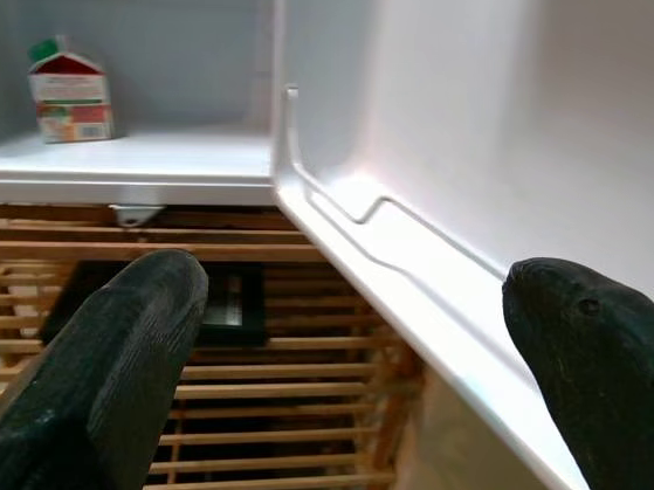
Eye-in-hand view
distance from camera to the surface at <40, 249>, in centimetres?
39.6 cm.
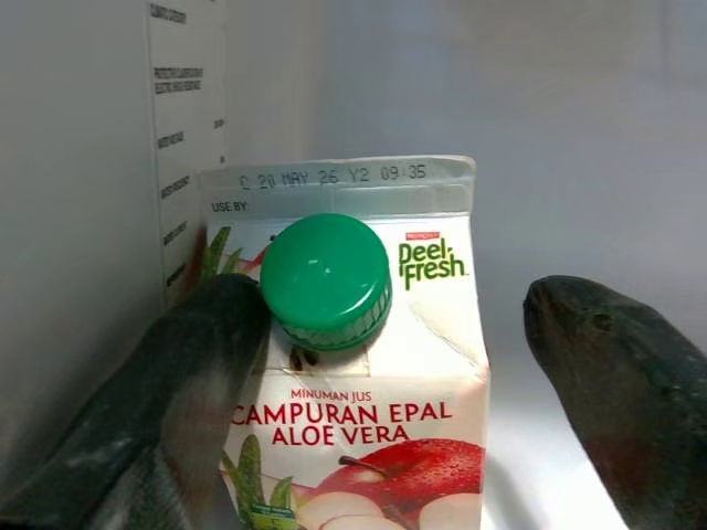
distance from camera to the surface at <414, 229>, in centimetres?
10.1 cm.
